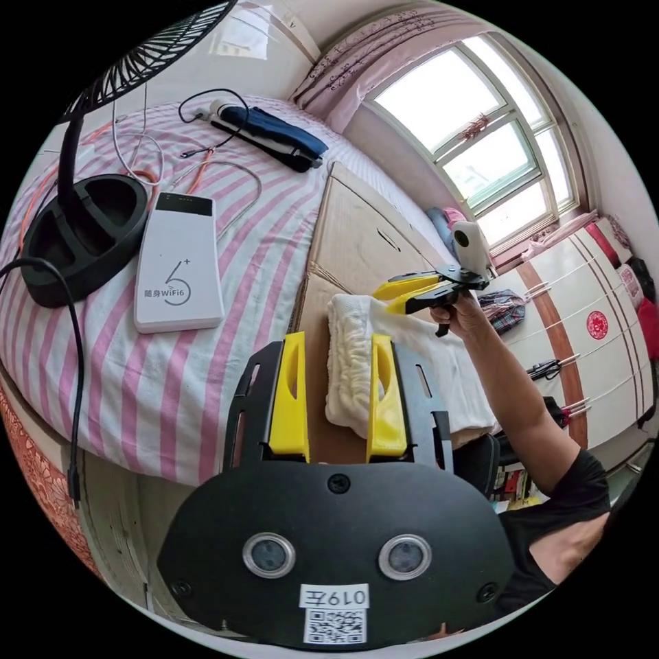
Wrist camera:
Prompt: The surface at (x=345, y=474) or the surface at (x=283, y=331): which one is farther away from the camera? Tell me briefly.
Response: Looks like the surface at (x=283, y=331).

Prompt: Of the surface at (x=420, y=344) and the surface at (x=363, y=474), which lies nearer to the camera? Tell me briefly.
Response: The surface at (x=363, y=474) is the nearer one.

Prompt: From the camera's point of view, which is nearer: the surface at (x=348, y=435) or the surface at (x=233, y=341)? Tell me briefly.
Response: Pretty sure it's the surface at (x=233, y=341).

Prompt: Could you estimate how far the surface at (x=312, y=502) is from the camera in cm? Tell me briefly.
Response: 4.2 cm or so.

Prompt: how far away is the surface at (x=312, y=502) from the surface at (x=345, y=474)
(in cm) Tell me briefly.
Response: Around 1.3 cm, point to point.

